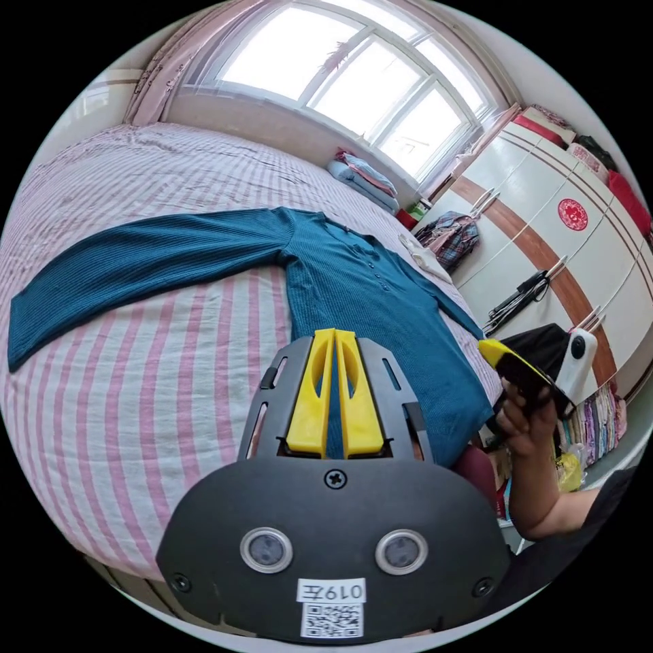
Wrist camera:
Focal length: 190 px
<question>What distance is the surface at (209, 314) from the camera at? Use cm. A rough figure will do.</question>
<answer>26 cm</answer>
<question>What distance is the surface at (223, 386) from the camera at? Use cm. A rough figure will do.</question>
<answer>22 cm</answer>
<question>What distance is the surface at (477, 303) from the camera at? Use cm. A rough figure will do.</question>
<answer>183 cm</answer>
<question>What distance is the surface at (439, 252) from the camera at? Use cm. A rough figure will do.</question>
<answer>196 cm</answer>
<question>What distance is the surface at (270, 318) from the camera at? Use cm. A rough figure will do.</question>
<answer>32 cm</answer>
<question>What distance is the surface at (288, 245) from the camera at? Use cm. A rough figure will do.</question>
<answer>43 cm</answer>
